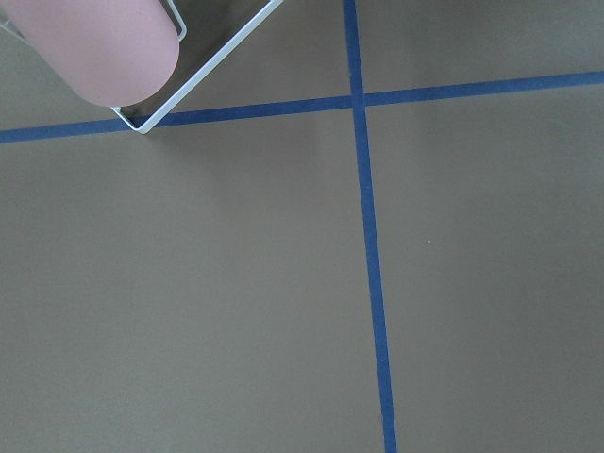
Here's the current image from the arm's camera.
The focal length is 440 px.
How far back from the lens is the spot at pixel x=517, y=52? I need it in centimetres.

35 cm

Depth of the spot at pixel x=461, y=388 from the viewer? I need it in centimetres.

36 cm

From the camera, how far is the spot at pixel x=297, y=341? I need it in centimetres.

36 cm

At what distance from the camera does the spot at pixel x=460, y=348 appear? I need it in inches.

14 in

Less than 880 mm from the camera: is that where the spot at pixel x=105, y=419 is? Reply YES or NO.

YES

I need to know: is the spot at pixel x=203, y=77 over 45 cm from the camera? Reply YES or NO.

NO

